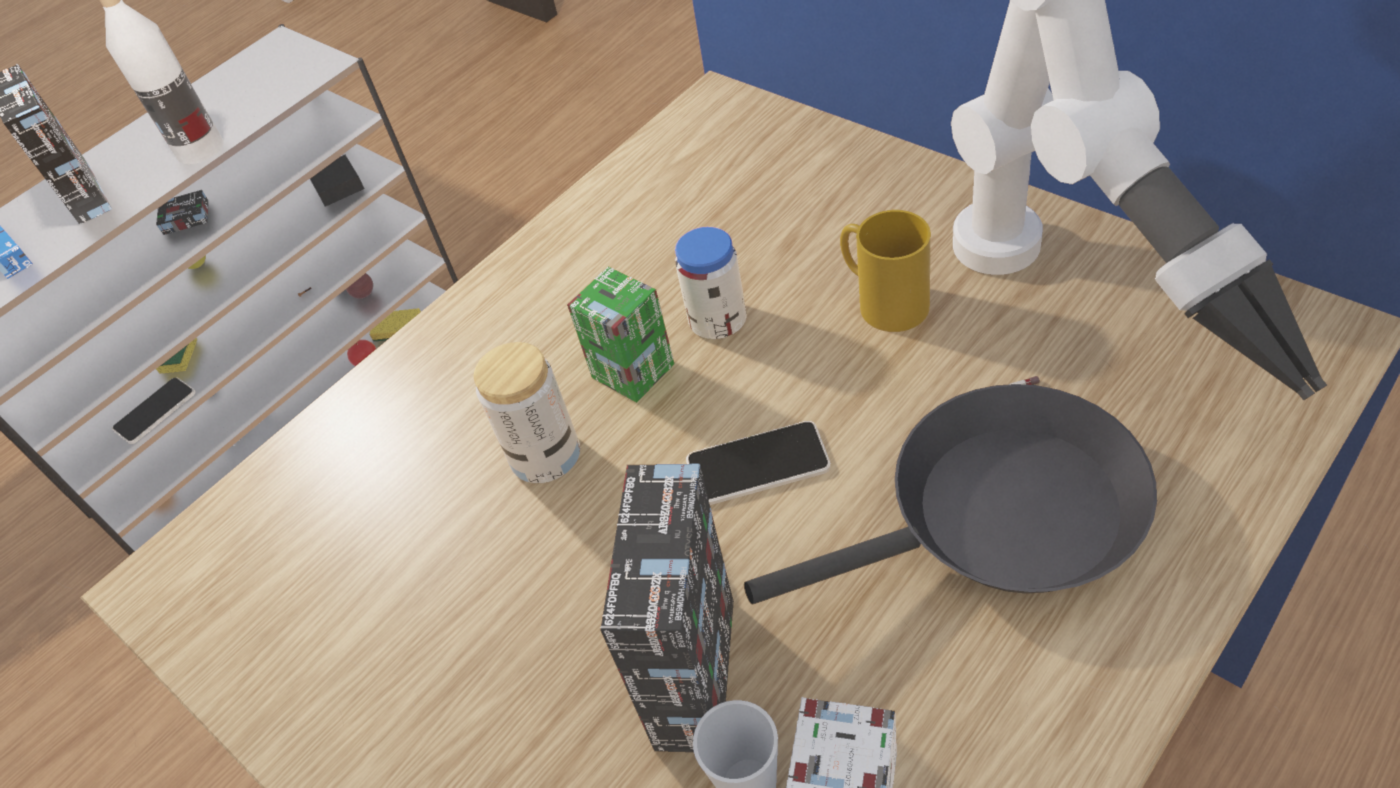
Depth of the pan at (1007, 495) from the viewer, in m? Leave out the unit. 1.11
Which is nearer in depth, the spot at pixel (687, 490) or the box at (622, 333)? spot at pixel (687, 490)
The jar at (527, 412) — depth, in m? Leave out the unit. 1.11
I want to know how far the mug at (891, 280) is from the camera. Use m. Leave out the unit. 1.21
